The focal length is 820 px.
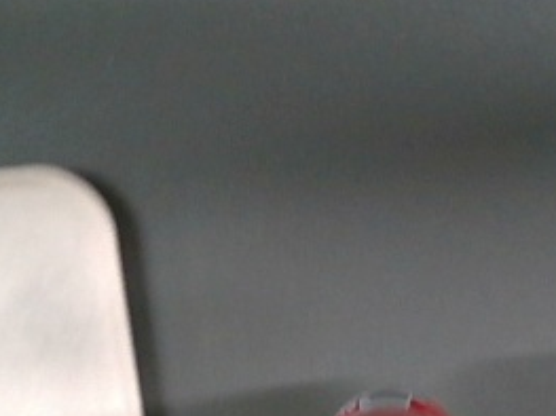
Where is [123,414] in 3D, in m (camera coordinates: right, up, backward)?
(-0.075, -0.101, -0.401)

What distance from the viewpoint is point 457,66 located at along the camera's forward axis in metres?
0.38

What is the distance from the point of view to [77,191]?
0.40m

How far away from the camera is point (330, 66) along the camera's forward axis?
0.39 m

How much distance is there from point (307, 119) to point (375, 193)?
0.151 ft

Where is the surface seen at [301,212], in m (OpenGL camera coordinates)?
(0.012, -0.002, -0.390)

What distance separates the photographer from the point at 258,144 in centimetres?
39.1

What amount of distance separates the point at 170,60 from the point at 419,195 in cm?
12.9

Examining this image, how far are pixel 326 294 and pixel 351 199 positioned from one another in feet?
0.15

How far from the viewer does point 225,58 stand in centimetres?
39.0

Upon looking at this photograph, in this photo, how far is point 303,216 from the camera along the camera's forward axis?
15.36 inches

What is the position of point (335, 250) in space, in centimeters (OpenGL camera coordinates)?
(2.8, -2.0, -39.0)

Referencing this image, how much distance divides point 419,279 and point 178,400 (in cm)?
13.2

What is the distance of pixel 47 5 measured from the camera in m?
0.40

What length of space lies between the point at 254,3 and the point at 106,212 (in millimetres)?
117

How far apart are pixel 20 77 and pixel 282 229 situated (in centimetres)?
13.6

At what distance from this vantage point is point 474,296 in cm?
38.4

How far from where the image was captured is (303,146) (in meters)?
0.39
